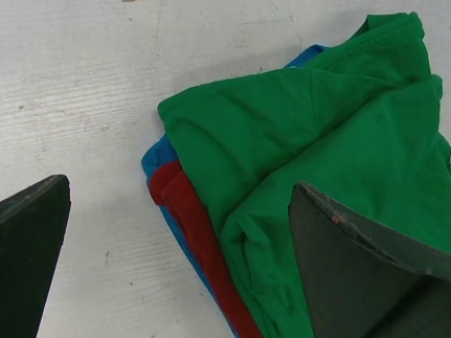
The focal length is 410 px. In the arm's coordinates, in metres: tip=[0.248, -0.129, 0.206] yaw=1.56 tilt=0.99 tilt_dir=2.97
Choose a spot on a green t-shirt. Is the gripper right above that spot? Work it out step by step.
Green t-shirt: pixel (343, 122)
Spot straight below the gripper: (133, 180)
Gap right in the picture ~ 0.141 m
Gap up in the picture ~ 0.042 m
Picture right, in the arm's axes = (cos(yaw), sin(yaw)) = (cos(1.56), sin(1.56)) = (0.011, 1.000)
Picture up, in the arm's axes = (-sin(yaw), cos(yaw)) = (-1.000, 0.011)
Move = gap right * picture right + gap up * picture up = 0.141 * (0.011, 1.000) + 0.042 * (-1.000, 0.011) = (-0.040, 0.141) m
New position = tip + move = (0.248, -0.129) + (-0.040, 0.141) = (0.208, 0.012) m
Length of the move = sqrt((-0.040)**2 + 0.141**2) = 0.147 m
Lined up (within 0.02 m)? 0.147 >= 0.02, so no
